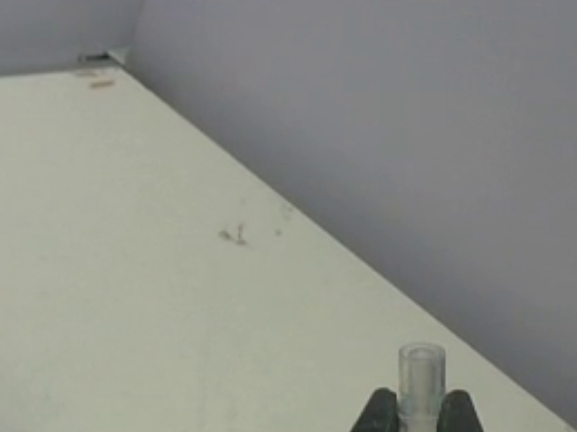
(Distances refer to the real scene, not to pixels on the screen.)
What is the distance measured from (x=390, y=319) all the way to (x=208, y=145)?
262 mm

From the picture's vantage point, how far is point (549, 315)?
0.750 m

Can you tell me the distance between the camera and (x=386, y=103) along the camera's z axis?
81.7cm

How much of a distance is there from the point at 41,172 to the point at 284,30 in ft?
0.892

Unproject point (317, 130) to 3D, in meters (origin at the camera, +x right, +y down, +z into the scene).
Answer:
(0.030, -0.083, 0.871)

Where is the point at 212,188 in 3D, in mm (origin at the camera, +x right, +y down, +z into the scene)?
(-65, -24, 822)

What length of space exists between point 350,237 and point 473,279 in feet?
0.449

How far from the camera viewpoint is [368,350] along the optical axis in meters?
0.700

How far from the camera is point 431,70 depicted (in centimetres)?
78.2

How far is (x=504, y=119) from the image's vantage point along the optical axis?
745mm

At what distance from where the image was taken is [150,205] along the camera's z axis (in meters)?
0.762

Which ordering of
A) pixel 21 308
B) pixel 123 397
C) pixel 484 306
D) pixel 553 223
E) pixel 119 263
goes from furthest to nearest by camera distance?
pixel 484 306
pixel 553 223
pixel 119 263
pixel 21 308
pixel 123 397

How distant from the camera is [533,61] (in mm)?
720

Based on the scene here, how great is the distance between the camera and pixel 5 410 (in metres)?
0.535

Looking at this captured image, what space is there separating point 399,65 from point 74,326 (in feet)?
1.222

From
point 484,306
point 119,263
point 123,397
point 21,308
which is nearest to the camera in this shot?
point 123,397

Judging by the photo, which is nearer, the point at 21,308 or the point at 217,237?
the point at 21,308

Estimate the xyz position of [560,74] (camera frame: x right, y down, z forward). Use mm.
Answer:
(224, -119, 708)

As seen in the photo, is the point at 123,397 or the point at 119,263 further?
the point at 119,263

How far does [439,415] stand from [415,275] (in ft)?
2.311

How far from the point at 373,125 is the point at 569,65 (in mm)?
201

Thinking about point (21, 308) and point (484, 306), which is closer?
point (21, 308)

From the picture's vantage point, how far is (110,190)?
2.492ft
